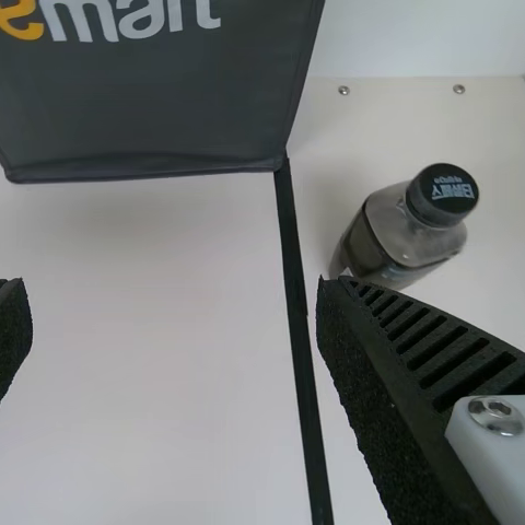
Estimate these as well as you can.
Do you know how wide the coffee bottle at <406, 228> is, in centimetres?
7 cm
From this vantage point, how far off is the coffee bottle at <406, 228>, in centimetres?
29 cm
